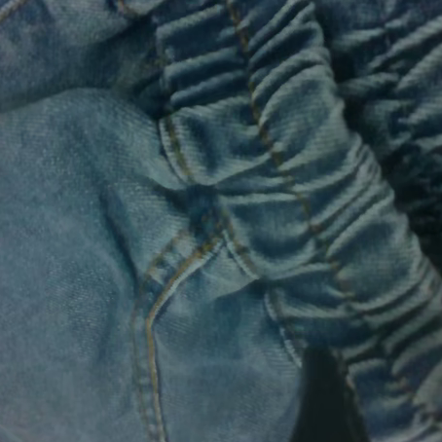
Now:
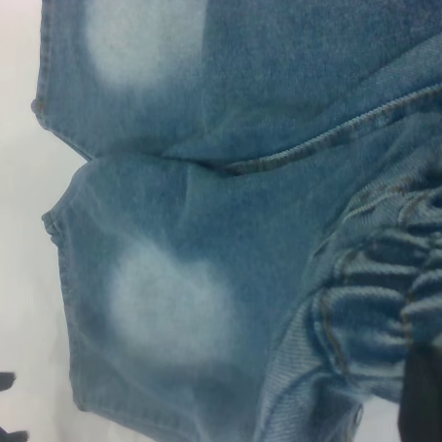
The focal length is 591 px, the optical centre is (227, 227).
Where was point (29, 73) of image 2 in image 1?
out of view
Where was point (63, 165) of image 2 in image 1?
out of view
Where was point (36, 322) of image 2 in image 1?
out of view
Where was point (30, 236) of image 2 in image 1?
out of view
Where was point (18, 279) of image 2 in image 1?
out of view
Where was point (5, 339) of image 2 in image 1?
out of view
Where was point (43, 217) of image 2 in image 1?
out of view
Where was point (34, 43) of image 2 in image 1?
out of view
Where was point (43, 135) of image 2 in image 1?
out of view
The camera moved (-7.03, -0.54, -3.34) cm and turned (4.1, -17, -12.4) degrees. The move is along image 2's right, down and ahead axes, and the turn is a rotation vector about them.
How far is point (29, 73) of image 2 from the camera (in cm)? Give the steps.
In image 1: out of view, so can't triangulate
Depth by eye: about 55.5 cm
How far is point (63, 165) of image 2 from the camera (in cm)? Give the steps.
In image 1: out of view, so can't triangulate
Depth by eye: about 50.7 cm
